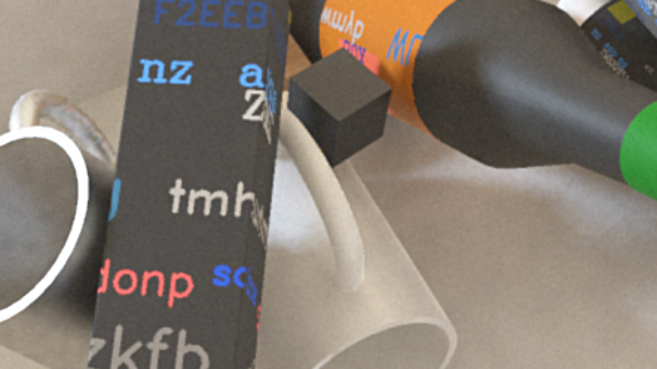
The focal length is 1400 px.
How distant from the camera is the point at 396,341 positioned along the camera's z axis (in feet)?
1.71

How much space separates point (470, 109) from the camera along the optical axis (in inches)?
18.26

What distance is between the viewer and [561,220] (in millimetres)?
561

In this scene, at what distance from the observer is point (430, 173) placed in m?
0.58

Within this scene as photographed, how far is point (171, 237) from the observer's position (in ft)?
1.38

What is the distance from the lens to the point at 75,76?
23.48 inches

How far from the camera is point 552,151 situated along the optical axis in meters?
0.45

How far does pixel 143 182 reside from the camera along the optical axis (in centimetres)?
42.6

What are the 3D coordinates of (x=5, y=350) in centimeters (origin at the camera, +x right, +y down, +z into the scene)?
(-12.5, 6.4, 53.8)

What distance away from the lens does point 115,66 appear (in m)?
0.60
